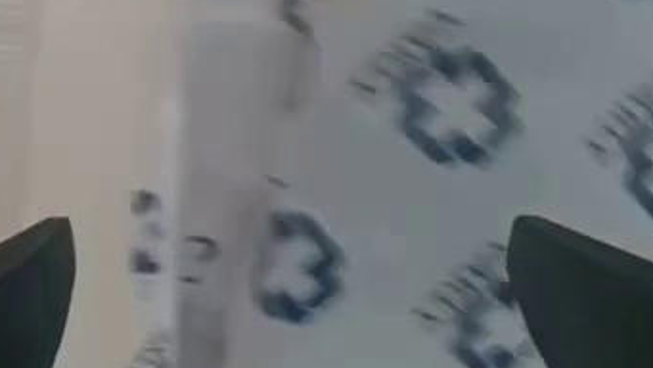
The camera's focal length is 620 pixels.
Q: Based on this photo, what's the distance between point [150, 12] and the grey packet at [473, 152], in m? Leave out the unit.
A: 0.11
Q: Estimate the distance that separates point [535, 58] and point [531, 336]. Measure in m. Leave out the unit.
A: 0.06
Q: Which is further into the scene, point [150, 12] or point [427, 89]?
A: point [150, 12]
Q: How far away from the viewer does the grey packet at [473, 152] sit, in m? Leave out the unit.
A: 0.13
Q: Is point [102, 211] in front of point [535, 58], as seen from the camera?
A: no
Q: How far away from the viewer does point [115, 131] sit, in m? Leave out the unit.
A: 0.19
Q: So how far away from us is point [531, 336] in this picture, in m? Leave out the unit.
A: 0.10
